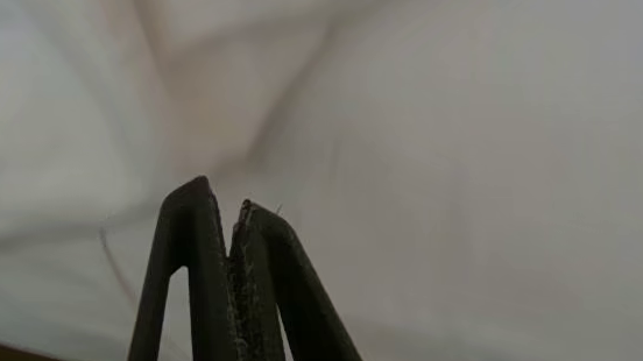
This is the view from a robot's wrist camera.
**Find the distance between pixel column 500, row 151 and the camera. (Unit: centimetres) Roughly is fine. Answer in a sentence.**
The camera is separated from pixel column 500, row 151 by 26 cm.

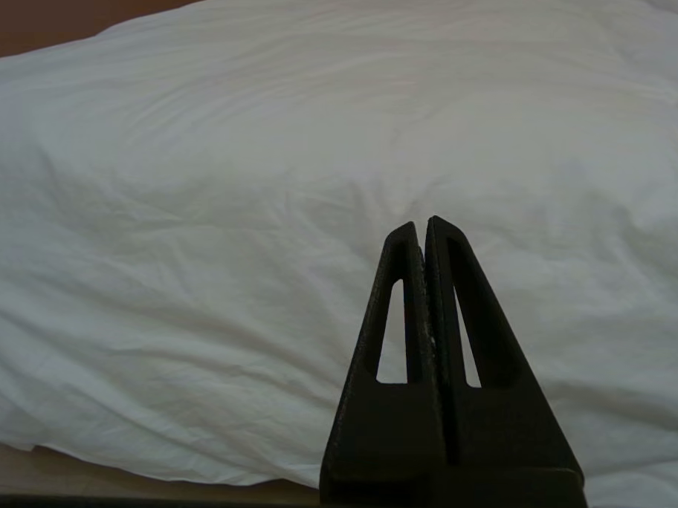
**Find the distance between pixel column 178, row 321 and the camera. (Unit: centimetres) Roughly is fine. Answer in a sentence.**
The camera is separated from pixel column 178, row 321 by 54 cm.

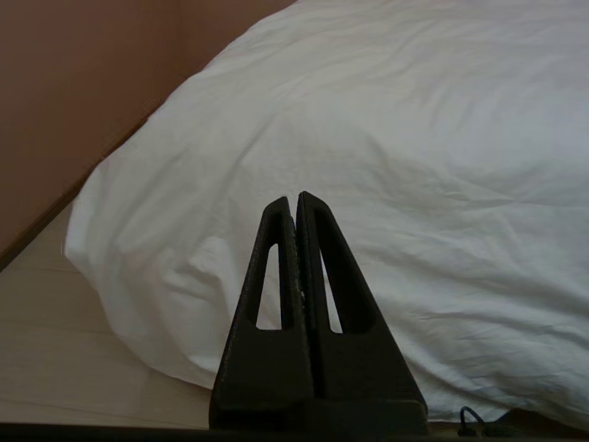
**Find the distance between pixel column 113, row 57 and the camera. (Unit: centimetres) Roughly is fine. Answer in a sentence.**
The camera is separated from pixel column 113, row 57 by 176 cm.

